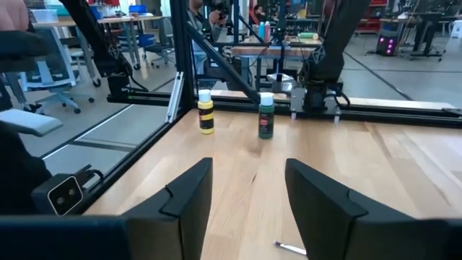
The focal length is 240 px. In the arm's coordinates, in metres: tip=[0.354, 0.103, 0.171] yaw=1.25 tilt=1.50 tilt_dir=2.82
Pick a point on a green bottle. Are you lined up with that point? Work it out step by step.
Green bottle: pixel (267, 96)
Going straight down, the gripper lands: below the picture
Gap right in the picture ≈ 0.066 m
Gap up in the picture ≈ 0.384 m
Picture right, in the arm's axes = (cos(yaw), sin(yaw)) = (cos(1.25), sin(1.25)) = (0.315, 0.949)
Picture up, in the arm's axes = (-sin(yaw), cos(yaw)) = (-0.949, 0.315)
Move = gap right × picture right + gap up × picture up = 0.066 × (0.315, 0.949) + 0.384 × (-0.949, 0.315) = (-0.344, 0.184) m
Target = tip + move = (0.354, 0.103) + (-0.344, 0.184) = (0.010, 0.287) m
Length of the move = √((-0.344)² + 0.184²) = 0.390 m
Lined up (within 0.02 m)? 0.390 ≥ 0.02, so no
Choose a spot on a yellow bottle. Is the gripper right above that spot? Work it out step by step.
Yellow bottle: pixel (206, 103)
Going straight down, the gripper lands: below the picture
Gap right in the picture ≈ -0.066 m
Gap up in the picture ≈ 0.406 m
Picture right, in the arm's axes = (cos(yaw), sin(yaw)) = (cos(1.25), sin(1.25)) = (0.315, 0.949)
Picture up, in the arm's axes = (-sin(yaw), cos(yaw)) = (-0.949, 0.315)
Move = gap right × picture right + gap up × picture up = -0.066 × (0.315, 0.949) + 0.406 × (-0.949, 0.315) = (-0.406, 0.065) m
Target = tip + move = (0.354, 0.103) + (-0.406, 0.065) = (-0.052, 0.168) m
Length of the move = √((-0.406)² + 0.065²) = 0.411 m
Lined up (within 0.02 m)? 0.411 ≥ 0.02, so no
